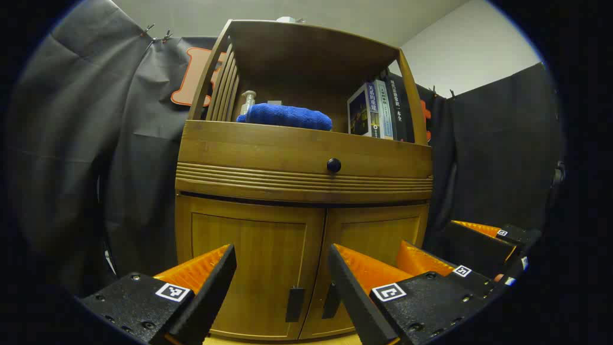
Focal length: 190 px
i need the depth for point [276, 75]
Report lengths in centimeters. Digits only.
68.8
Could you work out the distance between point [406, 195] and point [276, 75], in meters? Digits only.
0.693
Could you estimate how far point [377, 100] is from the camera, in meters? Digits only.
0.543
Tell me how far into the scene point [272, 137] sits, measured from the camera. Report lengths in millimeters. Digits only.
314
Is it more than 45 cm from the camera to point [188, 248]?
No
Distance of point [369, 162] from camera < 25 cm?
No
